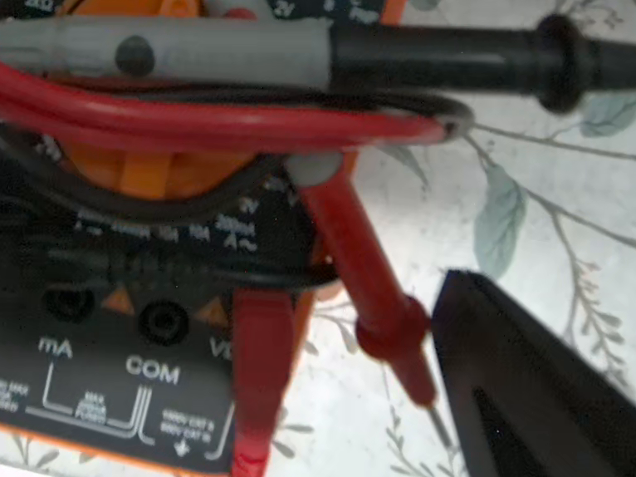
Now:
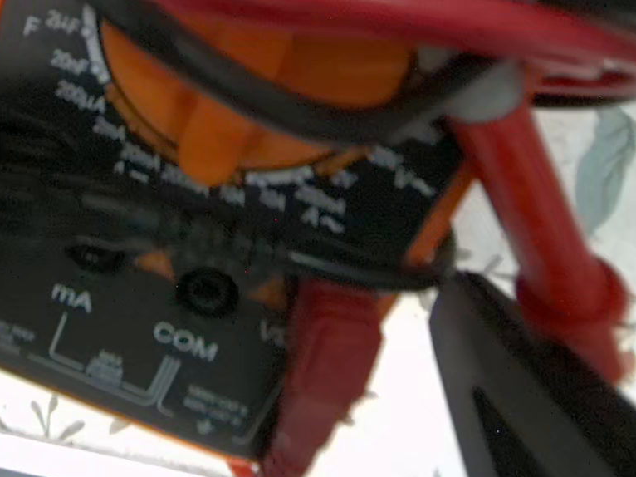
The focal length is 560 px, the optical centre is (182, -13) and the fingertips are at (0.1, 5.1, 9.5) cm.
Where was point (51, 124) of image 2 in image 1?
[21, 199]
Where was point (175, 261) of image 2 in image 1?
[131, 296]
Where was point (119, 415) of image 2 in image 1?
[105, 450]
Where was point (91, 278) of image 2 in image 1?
[69, 327]
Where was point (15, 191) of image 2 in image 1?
out of view
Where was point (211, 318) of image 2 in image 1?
[170, 345]
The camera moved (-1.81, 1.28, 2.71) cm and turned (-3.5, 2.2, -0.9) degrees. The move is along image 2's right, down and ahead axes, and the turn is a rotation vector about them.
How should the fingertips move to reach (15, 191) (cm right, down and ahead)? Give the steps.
Same point in image 1: out of view, so can't triangulate
Estimated depth ≈ 8.2 cm
Right of the camera ≈ -2.4 cm
Down from the camera ≈ 2.8 cm
Offset = (right, down, depth) − fingertips = (-2.4, 2.8, 8.2) − (0.1, 5.1, 9.5) = (-2.5, -2.3, -1.3) cm
Between the fingers? no
